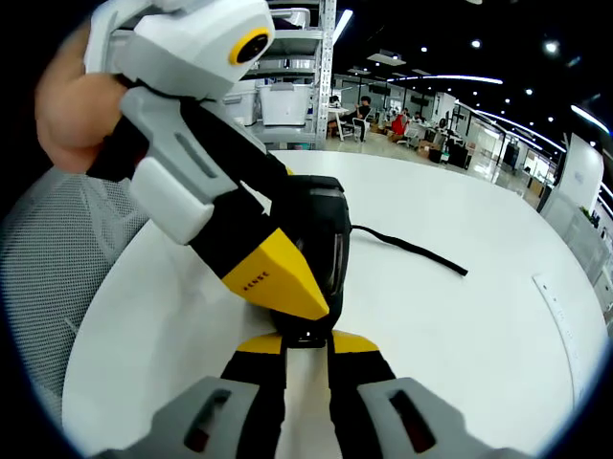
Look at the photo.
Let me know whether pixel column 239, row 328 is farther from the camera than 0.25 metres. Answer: No
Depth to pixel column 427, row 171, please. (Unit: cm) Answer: Its depth is about 45.3 centimetres.
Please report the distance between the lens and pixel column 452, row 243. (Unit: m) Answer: Its depth is about 0.216 metres.
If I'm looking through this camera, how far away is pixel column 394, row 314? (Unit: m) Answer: The camera is 0.141 metres from pixel column 394, row 314.
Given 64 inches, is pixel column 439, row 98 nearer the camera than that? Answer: No
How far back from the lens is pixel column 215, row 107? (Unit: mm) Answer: Depth: 102 millimetres.
